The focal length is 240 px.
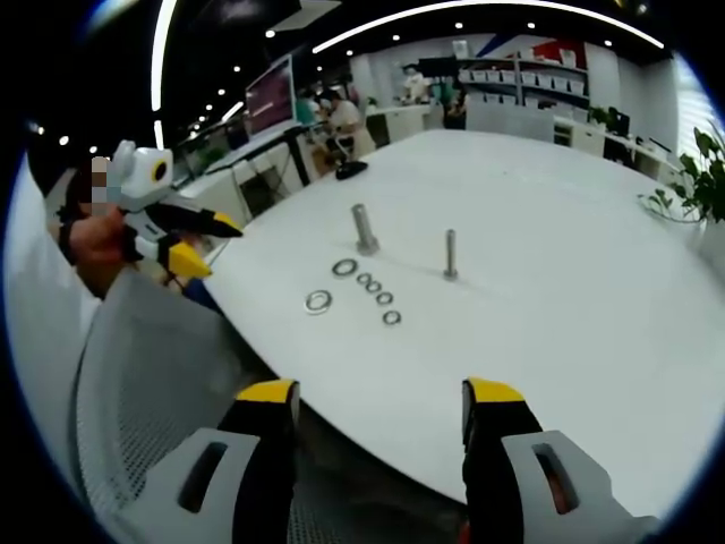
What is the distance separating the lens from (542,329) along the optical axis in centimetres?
18.7

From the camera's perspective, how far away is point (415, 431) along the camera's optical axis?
15.4 centimetres

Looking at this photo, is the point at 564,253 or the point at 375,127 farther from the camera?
the point at 375,127

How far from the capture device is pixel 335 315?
26.0cm

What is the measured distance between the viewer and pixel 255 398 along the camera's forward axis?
0.270ft

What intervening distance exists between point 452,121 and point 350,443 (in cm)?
394.9

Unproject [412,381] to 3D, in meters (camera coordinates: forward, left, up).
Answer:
(0.187, -0.036, -0.087)

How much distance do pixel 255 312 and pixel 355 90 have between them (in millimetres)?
4117

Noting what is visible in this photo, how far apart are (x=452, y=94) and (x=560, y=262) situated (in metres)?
3.662

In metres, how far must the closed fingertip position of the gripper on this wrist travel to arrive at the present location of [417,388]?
0.073

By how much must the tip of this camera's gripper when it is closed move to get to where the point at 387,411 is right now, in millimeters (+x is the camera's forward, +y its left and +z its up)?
(46, -10, -46)

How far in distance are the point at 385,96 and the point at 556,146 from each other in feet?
11.628

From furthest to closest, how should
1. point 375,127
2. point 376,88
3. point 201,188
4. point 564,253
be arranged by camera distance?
point 376,88, point 375,127, point 201,188, point 564,253

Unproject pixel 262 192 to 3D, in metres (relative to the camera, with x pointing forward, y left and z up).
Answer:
(1.983, 1.003, 0.793)

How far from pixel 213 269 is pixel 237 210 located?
1.766 metres

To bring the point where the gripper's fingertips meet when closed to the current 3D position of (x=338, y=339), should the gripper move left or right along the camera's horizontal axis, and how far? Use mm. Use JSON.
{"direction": "left", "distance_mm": 36}

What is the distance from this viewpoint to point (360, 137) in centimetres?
200.3

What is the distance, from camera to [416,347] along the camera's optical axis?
8.29 inches

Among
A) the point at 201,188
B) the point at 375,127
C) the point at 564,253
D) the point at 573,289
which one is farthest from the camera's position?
the point at 375,127

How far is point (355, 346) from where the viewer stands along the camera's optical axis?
0.740 feet

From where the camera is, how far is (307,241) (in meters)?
0.395

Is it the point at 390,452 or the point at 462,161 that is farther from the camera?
the point at 462,161

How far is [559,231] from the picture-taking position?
283mm

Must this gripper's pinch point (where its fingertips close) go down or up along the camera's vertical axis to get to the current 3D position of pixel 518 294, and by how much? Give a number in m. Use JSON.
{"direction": "up", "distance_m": 0.044}

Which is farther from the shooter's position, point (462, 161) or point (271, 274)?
point (462, 161)

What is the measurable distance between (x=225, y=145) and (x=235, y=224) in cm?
509.2

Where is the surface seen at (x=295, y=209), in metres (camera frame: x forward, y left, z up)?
(0.525, 0.174, 0.158)
